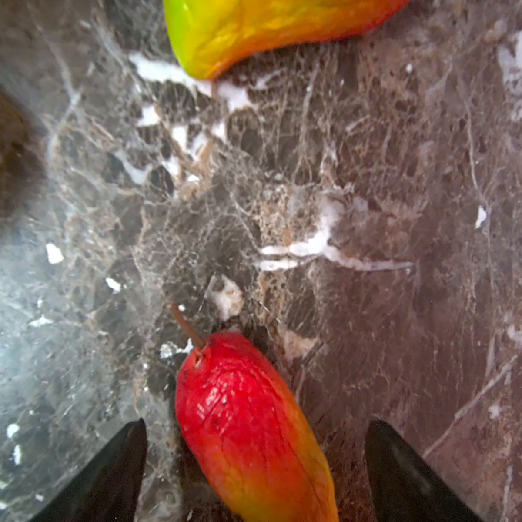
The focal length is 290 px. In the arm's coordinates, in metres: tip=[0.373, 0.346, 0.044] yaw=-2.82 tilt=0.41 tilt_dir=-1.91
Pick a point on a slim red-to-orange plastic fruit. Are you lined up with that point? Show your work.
Slim red-to-orange plastic fruit: at (246, 432)
Where the gripper would land: (251, 436)
Error right in the image ≈ -0.003 m
Error up in the image ≈ 0.005 m
Image right, in the arm's axes = (cos(yaw), sin(yaw)) = (cos(-2.82), sin(-2.82)) = (-0.949, -0.316)
Image up, in the arm's axes = (-sin(yaw), cos(yaw)) = (0.316, -0.949)
Move = error right * image right + error up * image up = -0.003 * (-0.949, -0.316) + 0.005 * (0.316, -0.949) = (0.004, -0.004) m
New position = tip + move = (0.373, 0.346) + (0.004, -0.004) = (0.377, 0.342) m
Distance to move = sqrt(0.004^2 + (-0.004)^2) = 0.006 m
Lined up (within 0.02 m)? 0.006 < 0.02, so yes
